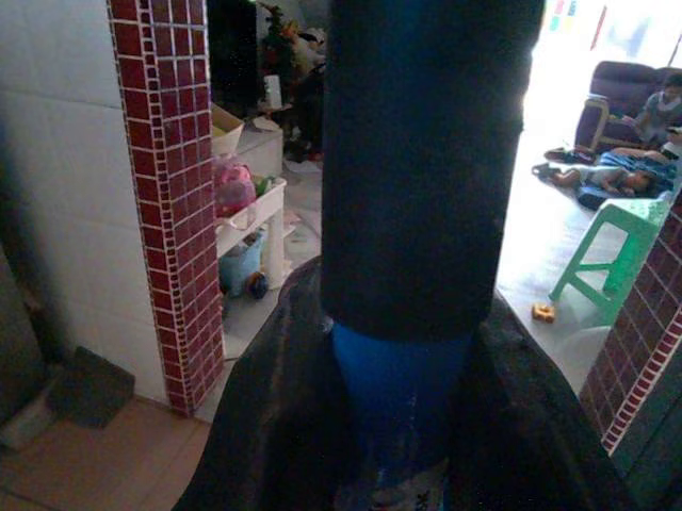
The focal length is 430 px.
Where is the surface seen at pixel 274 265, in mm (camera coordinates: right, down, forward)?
(-239, 54, 1530)

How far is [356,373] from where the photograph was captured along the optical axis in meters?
0.063

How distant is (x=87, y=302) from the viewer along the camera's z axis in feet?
3.308

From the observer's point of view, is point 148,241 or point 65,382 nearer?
point 148,241

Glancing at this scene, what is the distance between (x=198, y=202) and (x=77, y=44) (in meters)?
0.338

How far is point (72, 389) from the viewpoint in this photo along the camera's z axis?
3.395ft

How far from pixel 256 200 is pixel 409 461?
1.241 m

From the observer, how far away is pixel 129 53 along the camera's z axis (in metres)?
0.698

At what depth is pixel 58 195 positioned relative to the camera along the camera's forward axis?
2.954ft

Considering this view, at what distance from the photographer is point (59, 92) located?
79.0 centimetres

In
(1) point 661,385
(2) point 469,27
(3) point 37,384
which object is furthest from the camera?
(3) point 37,384

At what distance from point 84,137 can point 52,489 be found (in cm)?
70.9

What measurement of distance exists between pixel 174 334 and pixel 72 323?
1.063 ft

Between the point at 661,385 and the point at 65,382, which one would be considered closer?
the point at 661,385

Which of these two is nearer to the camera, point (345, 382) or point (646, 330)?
point (345, 382)

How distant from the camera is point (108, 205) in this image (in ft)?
2.820

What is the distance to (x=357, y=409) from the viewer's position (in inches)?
2.53

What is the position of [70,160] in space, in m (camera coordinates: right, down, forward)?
(-0.529, -0.175, 0.847)

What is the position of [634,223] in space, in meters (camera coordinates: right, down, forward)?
(0.916, -0.085, 1.370)

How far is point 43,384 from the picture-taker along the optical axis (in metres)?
1.011

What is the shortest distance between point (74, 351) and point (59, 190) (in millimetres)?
461

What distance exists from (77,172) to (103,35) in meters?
0.281

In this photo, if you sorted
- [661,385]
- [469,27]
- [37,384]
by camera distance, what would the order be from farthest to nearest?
[37,384]
[661,385]
[469,27]
